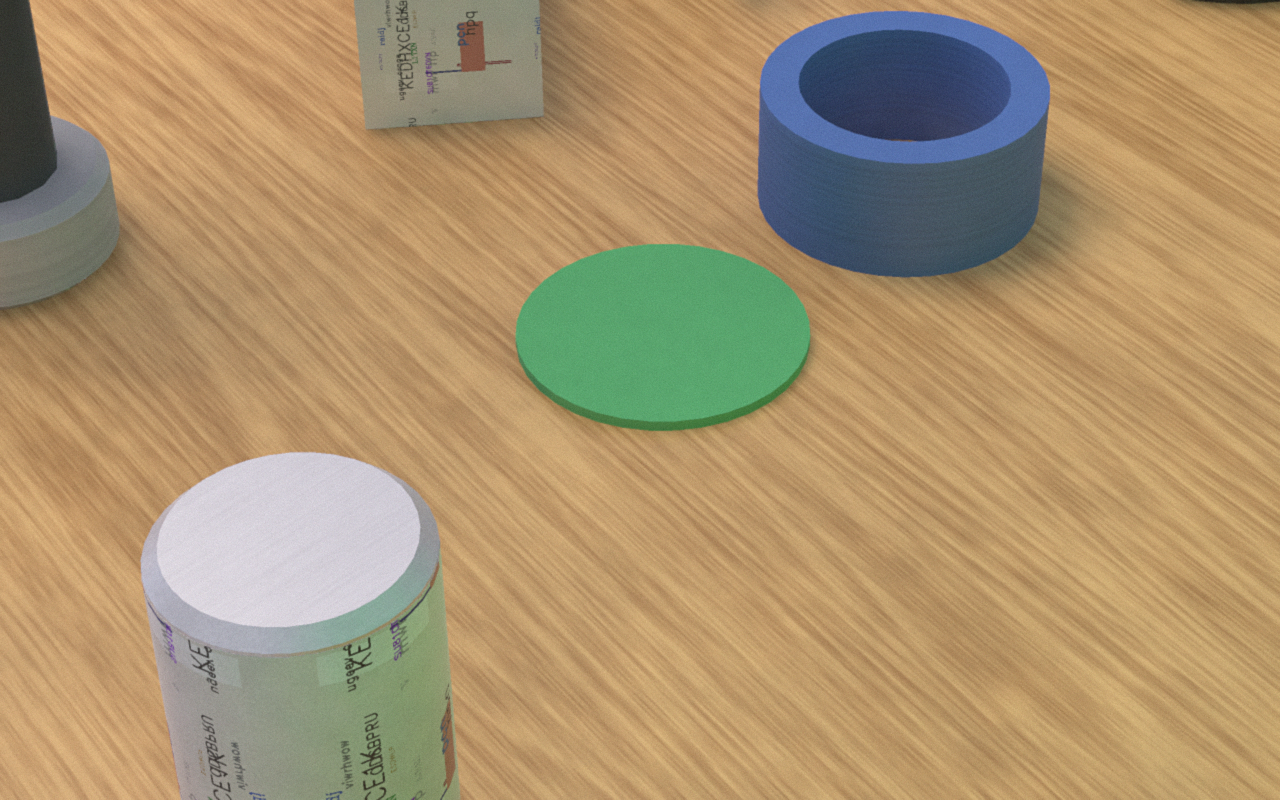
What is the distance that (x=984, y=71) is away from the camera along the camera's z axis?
0.94 metres

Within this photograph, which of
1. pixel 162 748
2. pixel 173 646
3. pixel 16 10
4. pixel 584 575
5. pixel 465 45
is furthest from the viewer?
pixel 465 45

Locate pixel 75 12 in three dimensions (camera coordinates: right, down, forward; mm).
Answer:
(-233, -160, 1057)

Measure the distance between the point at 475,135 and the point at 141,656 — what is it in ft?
0.97

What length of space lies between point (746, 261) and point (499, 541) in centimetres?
16.5

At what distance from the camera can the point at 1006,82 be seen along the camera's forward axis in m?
0.92

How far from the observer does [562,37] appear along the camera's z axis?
103.7 cm

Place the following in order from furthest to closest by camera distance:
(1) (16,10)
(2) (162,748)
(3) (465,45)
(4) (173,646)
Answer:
(3) (465,45) > (1) (16,10) > (2) (162,748) > (4) (173,646)

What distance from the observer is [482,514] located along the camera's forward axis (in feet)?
2.65

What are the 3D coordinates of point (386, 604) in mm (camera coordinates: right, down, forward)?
(-55, 44, 550)

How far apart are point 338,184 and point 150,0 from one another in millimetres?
166

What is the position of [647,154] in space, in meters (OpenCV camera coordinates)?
(0.003, -0.093, 0.969)

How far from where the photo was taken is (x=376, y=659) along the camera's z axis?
0.55 m

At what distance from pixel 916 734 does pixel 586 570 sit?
4.67 inches

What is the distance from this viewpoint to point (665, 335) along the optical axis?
0.87 metres

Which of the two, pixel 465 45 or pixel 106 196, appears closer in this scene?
pixel 106 196

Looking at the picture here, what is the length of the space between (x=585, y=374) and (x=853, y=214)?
0.376 ft

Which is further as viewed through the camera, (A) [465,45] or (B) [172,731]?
(A) [465,45]

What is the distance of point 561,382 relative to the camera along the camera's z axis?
85.4 centimetres

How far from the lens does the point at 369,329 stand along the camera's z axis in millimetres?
885

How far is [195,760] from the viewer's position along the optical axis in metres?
0.57

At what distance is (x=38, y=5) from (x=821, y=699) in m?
0.51

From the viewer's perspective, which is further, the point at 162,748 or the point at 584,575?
the point at 584,575
